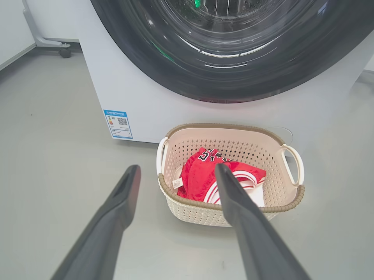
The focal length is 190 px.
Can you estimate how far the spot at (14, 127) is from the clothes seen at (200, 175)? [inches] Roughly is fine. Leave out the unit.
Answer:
23
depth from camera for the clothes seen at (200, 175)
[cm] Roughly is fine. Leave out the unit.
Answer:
41
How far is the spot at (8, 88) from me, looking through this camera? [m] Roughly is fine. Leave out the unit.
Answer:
0.64
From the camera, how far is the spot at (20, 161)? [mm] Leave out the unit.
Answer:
478
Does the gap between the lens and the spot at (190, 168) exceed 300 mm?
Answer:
Yes
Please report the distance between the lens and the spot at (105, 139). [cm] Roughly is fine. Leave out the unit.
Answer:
57
